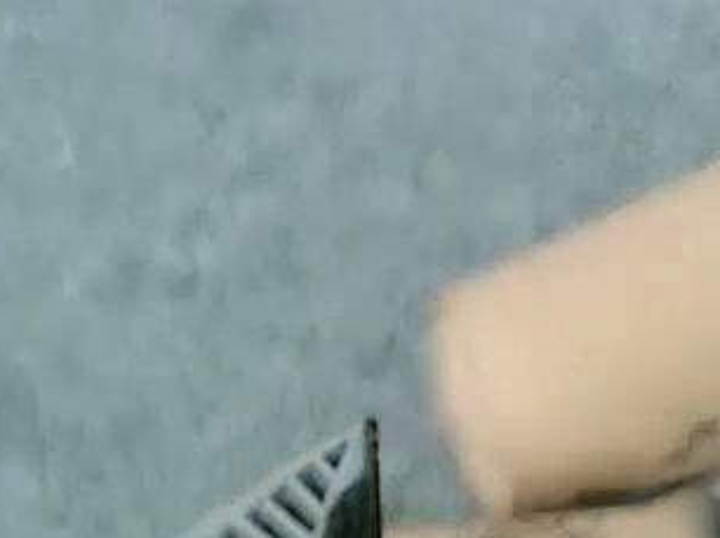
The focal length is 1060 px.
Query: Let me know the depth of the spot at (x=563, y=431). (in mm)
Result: approximately 204 millimeters
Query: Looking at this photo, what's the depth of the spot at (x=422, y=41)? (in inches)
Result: approximately 12.7 inches
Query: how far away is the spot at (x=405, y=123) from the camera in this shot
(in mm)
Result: approximately 305 millimeters
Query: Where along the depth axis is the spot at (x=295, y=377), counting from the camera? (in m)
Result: approximately 0.260 meters
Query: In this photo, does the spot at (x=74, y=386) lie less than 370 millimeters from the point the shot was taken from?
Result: yes
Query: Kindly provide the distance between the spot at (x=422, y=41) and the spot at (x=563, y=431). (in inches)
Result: approximately 6.2 inches
